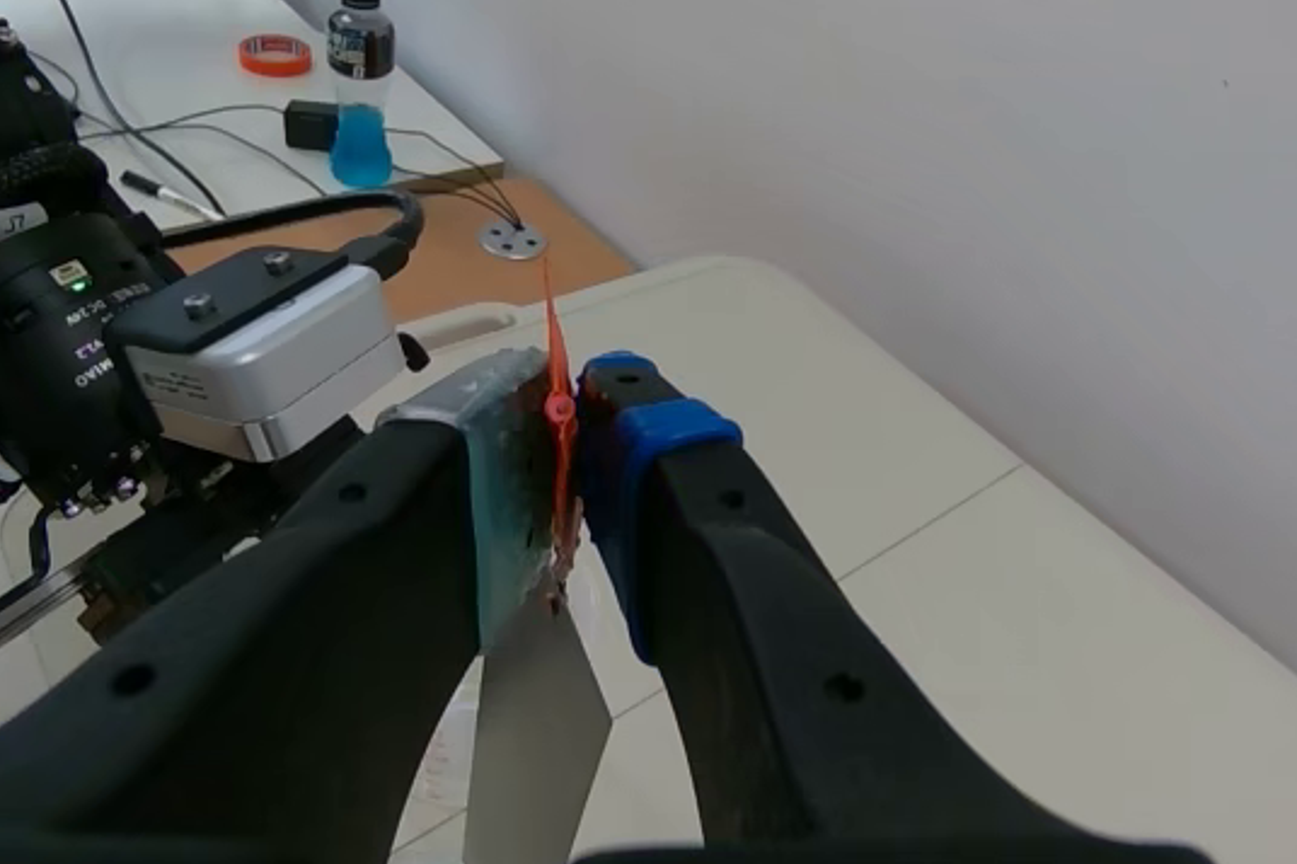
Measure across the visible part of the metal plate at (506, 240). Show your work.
Actual span ≈ 7.7 cm
Opposite edges: (479, 236), (546, 245)
Span in pixels = sqrt((546 - 479)^2 + (245 - 236)^2) = 68 px
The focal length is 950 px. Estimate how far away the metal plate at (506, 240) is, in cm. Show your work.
Depth = focal length * actual span / span in pixels = 950 * 7.7 / 68 = 107.6 cm
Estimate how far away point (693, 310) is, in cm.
66.5
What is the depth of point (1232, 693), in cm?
49.1
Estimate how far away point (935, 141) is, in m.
0.74
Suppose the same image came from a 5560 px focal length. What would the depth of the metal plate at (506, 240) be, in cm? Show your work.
Depth = focal length * actual span / span in pixels = 5560 * 7.7 / 68 = 629.6 cm
